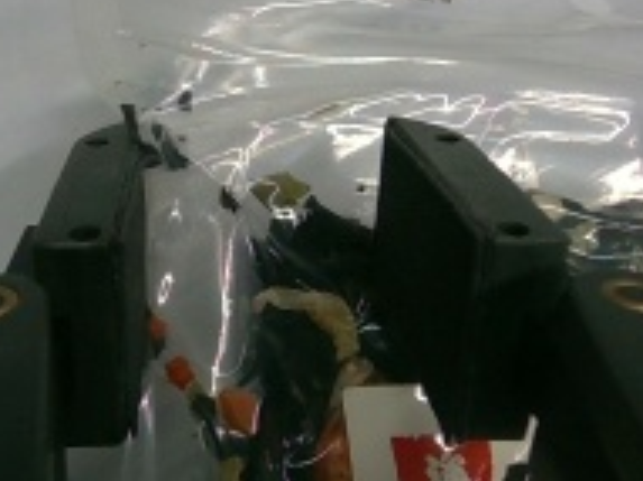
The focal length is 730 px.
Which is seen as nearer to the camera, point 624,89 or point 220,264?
point 220,264

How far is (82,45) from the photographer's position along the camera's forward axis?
103mm

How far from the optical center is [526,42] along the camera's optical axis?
0.124m

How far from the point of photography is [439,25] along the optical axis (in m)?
0.119

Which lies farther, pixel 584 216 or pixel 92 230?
pixel 584 216

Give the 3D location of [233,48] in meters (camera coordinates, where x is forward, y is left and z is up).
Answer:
(0.102, 0.013, 0.027)

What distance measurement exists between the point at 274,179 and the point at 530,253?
0.116 ft

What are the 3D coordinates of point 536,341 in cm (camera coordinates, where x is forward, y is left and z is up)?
(7.6, -2.1, -1.0)

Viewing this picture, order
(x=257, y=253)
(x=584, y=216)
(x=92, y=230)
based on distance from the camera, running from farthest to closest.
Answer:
1. (x=584, y=216)
2. (x=257, y=253)
3. (x=92, y=230)

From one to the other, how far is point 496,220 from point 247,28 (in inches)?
1.96

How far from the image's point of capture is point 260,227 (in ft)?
0.300

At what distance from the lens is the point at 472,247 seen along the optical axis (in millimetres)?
73

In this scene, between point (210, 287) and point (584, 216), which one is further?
point (584, 216)

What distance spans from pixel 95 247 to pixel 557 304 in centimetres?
4.5

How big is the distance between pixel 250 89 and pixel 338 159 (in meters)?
0.016

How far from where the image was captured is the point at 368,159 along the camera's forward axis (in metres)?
0.102

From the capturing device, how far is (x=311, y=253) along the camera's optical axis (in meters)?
0.093

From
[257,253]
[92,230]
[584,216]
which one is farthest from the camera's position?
[584,216]

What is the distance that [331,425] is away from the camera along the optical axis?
3.45 inches

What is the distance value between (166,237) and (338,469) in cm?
3.5

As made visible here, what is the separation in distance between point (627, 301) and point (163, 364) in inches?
1.92

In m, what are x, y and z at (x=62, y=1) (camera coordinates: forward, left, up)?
(0.107, 0.040, 0.037)

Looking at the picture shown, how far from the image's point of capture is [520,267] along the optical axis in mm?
73
